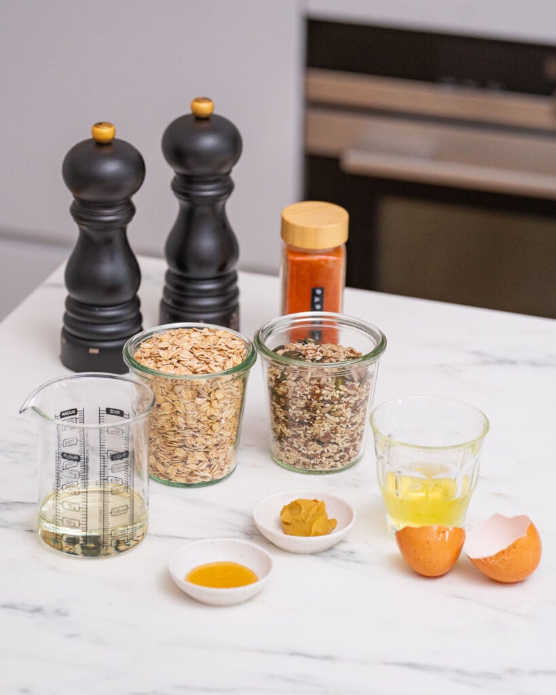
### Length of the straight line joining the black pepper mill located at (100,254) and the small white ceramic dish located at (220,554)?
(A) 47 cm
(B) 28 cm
(B) 28 cm

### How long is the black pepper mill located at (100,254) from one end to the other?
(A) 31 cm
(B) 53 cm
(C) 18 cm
(C) 18 cm

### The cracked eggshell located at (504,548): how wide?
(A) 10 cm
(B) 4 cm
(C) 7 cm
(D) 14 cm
(B) 4 cm

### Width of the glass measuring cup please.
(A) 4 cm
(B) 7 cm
(B) 7 cm

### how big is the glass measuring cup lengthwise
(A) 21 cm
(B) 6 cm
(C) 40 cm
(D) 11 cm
(D) 11 cm

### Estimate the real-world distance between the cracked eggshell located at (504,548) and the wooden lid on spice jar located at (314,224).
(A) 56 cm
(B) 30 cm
(B) 30 cm

